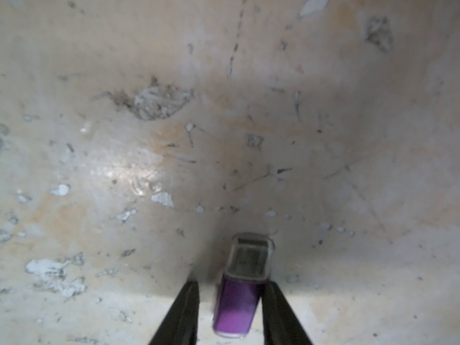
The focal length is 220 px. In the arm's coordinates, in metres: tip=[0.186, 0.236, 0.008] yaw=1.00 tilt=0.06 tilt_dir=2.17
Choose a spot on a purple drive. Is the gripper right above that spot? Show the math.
Purple drive: pixel (247, 268)
Going straight down, the gripper lands at: (223, 295)
Offset right in the image ≈ 0.010 m
Offset up in the image ≈ 0.018 m
Image right, in the arm's axes = (cos(yaw), sin(yaw)) = (cos(1.00), sin(1.00)) = (0.540, 0.841)
Image up, in the arm's axes = (-sin(yaw), cos(yaw)) = (-0.841, 0.540)
Move = offset right * image right + offset up * image up = 0.010 * (0.540, 0.841) + 0.018 * (-0.841, 0.540) = (-0.010, 0.018) m
Goal = tip + move = (0.186, 0.236) + (-0.010, 0.018) = (0.176, 0.254) m
Distance to move = sqrt((-0.010)^2 + 0.018^2) = 0.021 m
Lined up (within 0.02 m)? 0.021 >= 0.02, so no
